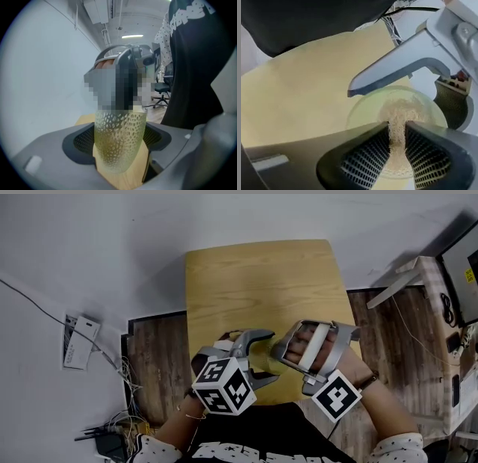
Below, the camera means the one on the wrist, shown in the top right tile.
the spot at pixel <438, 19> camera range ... 6.7 centimetres
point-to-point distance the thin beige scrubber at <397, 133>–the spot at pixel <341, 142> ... 6.1 centimetres
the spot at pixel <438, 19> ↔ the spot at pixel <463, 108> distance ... 9.1 centimetres
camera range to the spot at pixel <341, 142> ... 8.0 centimetres
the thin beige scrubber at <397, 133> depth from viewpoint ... 11.7 centimetres
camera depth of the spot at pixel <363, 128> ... 10.4 centimetres
